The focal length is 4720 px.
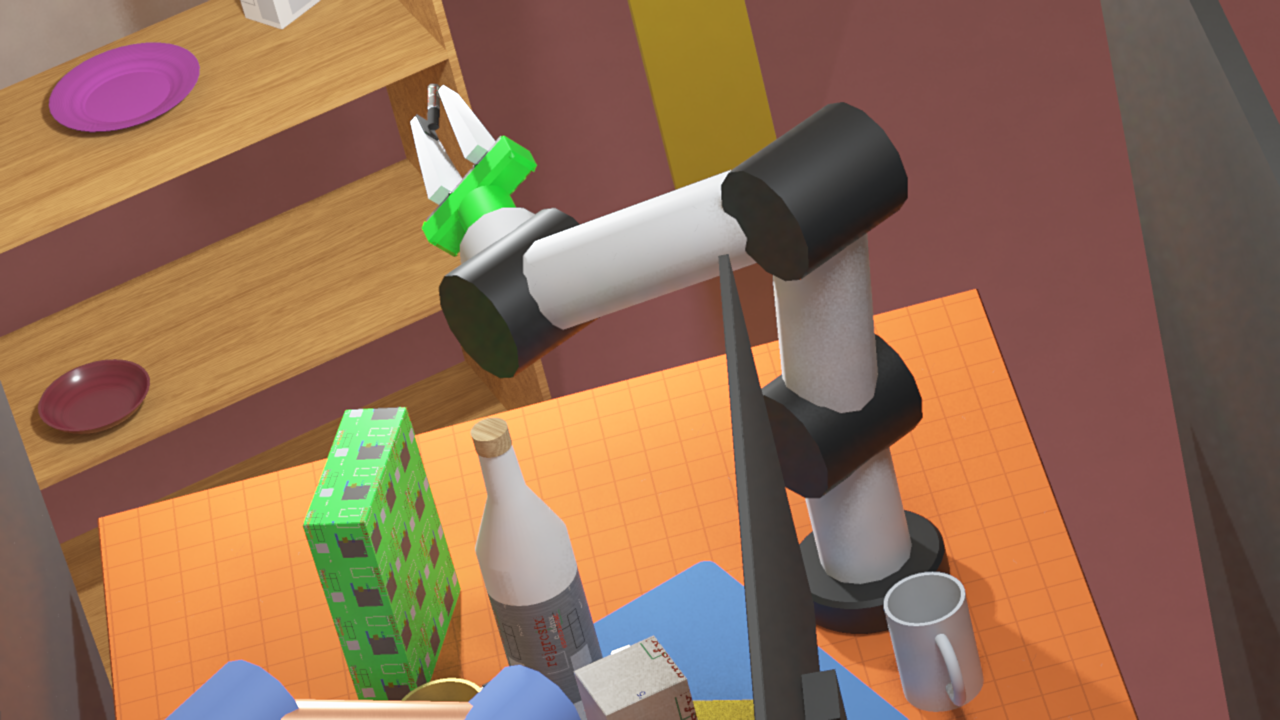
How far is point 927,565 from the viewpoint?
390.3 centimetres

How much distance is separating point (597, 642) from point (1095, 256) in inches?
70.04

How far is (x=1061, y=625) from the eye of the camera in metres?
3.861

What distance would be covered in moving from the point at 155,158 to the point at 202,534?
2.785 feet

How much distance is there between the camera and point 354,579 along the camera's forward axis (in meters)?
3.874

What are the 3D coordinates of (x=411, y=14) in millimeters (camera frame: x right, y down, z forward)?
(-246, -372, 5088)

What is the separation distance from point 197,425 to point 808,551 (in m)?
1.786

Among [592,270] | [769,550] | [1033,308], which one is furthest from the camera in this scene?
[1033,308]

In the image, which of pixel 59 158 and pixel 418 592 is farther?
pixel 59 158

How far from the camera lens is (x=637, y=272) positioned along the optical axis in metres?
3.761

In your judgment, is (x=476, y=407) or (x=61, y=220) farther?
(x=476, y=407)

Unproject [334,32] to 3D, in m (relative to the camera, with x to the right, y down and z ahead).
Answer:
(-0.330, -0.353, 5.092)

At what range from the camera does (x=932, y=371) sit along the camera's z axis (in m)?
4.174

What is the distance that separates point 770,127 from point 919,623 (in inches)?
76.37

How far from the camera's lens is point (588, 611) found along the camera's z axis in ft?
12.564

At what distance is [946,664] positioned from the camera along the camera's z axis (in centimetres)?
374.4

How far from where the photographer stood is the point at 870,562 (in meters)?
3.890
